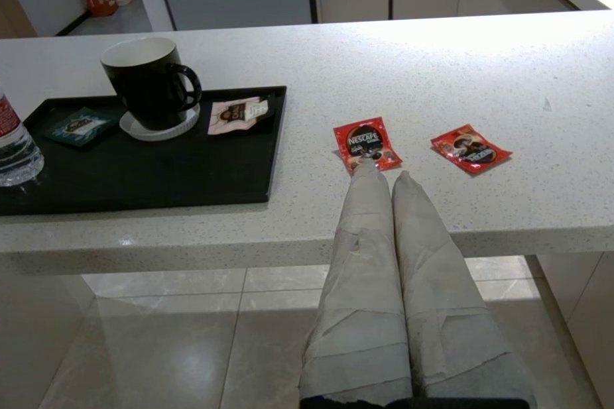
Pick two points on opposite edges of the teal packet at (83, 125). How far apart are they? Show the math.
True size ≈ 7.2 cm
Edge pixels: (57, 141), (105, 114)
Size in the image = sqrt((105 - 57)^2 + (141 - 114)^2) = 55 px
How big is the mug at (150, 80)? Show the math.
True size ≈ 8.7 cm
Edge pixels: (122, 100), (179, 61)
Size in the image = sqrt((179 - 122)^2 + (100 - 61)^2) = 69 px
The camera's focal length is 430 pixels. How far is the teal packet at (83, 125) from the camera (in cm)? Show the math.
Depth = focal length * true size / size in the image = 430 * 7.2 / 55 = 56.3 cm
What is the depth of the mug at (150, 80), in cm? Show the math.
Depth = focal length * true size / size in the image = 430 * 8.7 / 69 = 54.2 cm
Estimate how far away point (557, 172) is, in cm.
49.0
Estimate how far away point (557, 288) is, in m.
1.310
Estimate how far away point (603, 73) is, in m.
0.661
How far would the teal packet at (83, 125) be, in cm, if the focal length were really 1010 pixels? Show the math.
Depth = focal length * true size / size in the image = 1010 * 7.2 / 55 = 132.2 cm
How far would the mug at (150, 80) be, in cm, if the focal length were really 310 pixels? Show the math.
Depth = focal length * true size / size in the image = 310 * 8.7 / 69 = 39.1 cm
